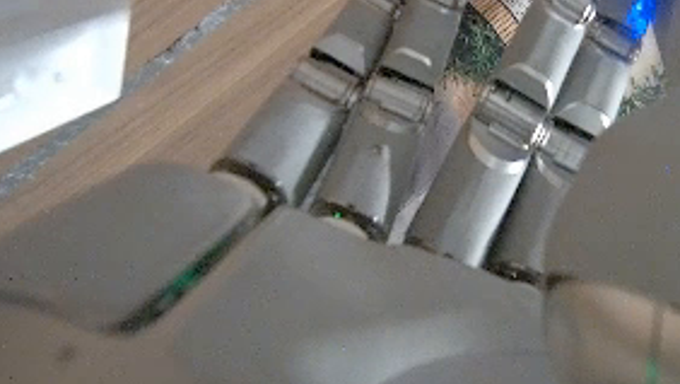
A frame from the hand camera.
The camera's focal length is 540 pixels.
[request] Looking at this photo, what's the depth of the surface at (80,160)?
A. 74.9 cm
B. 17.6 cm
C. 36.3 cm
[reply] C. 36.3 cm
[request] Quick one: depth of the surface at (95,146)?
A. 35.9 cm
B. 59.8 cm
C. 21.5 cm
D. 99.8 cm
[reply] A. 35.9 cm
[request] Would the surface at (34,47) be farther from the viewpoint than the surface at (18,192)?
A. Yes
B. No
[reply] B. No
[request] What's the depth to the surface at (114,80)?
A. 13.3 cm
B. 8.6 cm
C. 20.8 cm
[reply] C. 20.8 cm
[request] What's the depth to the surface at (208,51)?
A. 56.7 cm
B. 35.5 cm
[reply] B. 35.5 cm
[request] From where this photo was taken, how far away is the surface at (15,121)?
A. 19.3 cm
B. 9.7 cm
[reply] A. 19.3 cm
